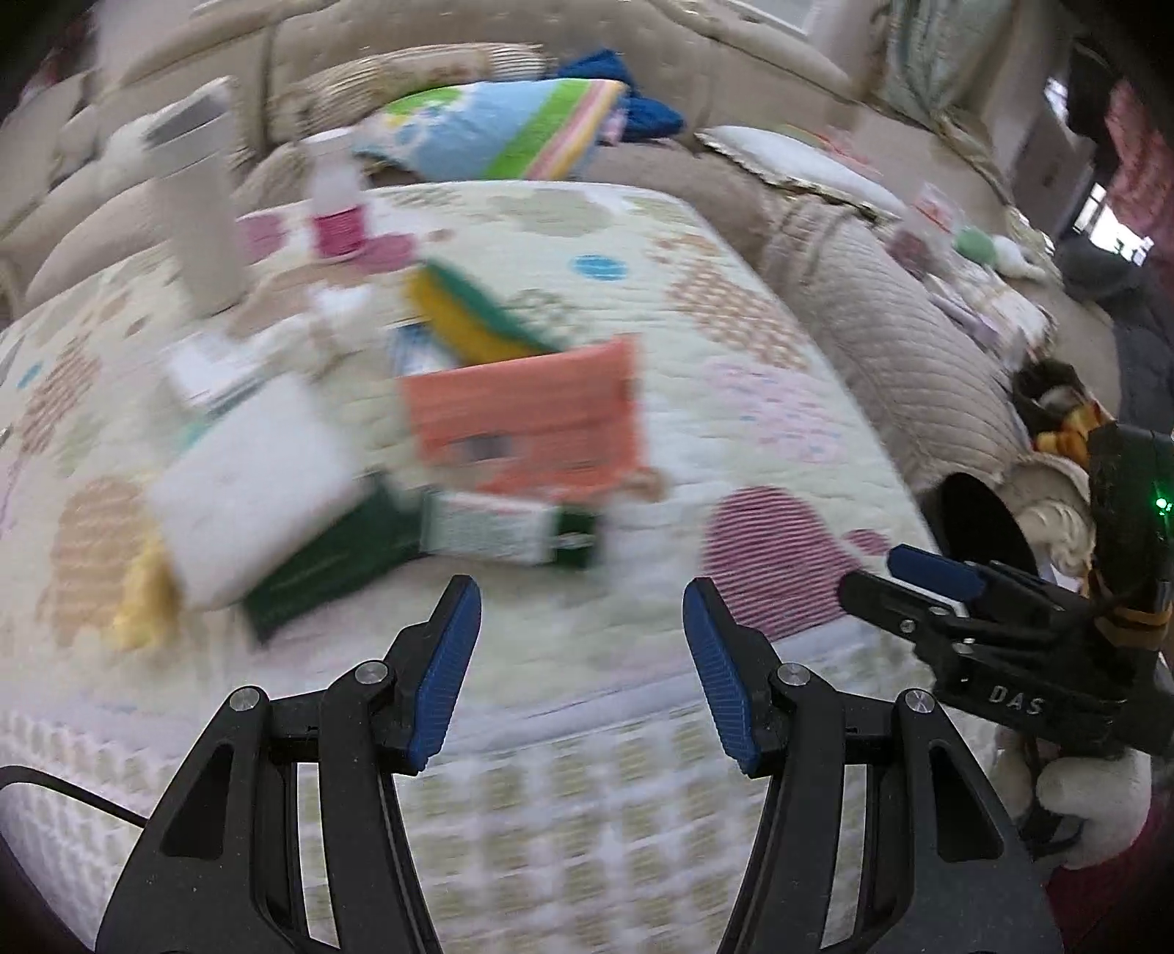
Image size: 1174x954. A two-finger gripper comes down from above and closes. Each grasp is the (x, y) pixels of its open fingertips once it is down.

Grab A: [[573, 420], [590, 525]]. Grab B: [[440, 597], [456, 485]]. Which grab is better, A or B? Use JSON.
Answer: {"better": "B", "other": "finger_hits_object"}

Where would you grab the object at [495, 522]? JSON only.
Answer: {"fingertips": [[406, 522], [606, 520]]}

